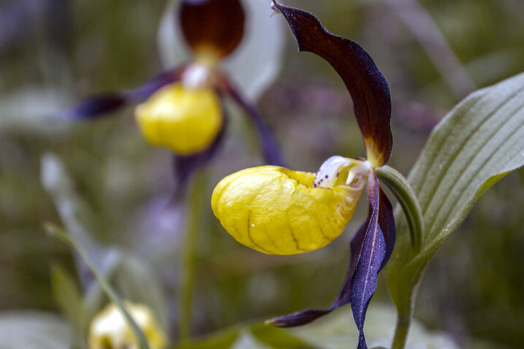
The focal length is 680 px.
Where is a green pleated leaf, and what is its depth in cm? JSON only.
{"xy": [499, 144], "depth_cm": 15.5}
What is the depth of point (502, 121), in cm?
15.8
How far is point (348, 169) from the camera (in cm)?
16.7
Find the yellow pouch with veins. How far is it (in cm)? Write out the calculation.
Location: (289, 205)
Edge pixels: (216, 216), (360, 193)
Apparent span = sqrt((360 - 216)**2 + (216 - 193)**2) = 146 px
Actual span ~ 3.4 cm
Depth = focal length * actual span / apparent span = 680 * 3.4 / 146 = 15.8 cm
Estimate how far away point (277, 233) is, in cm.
15.7
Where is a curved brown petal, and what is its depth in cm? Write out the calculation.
Location: (352, 77)
Edge pixels: (275, 0), (392, 147)
Apparent span = sqrt((392 - 275)**2 + (147 - 0)**2) = 188 px
Actual span ~ 4.2 cm
Depth = focal length * actual span / apparent span = 680 * 4.2 / 188 = 15.2 cm
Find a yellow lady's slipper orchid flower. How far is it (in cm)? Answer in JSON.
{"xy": [325, 190], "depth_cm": 16.1}
